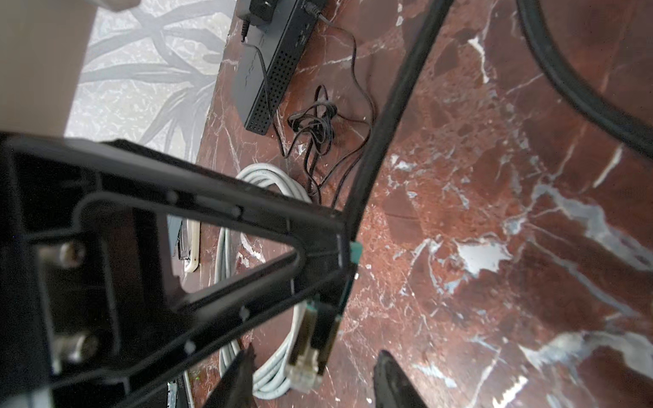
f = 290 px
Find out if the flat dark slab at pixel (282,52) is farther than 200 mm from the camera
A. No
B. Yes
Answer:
B.
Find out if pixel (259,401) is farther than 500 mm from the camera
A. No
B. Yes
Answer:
A.
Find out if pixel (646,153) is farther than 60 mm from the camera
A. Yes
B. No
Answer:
A.
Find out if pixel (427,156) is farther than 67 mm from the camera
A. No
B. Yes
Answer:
B.
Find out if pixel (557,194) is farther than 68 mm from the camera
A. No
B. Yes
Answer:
B.
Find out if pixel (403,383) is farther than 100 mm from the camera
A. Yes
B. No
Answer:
B.
